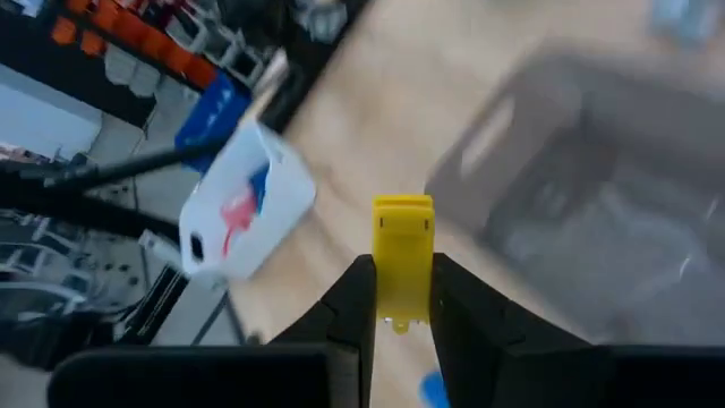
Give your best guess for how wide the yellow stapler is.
1.5 centimetres
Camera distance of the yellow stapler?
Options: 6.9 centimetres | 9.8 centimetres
9.8 centimetres
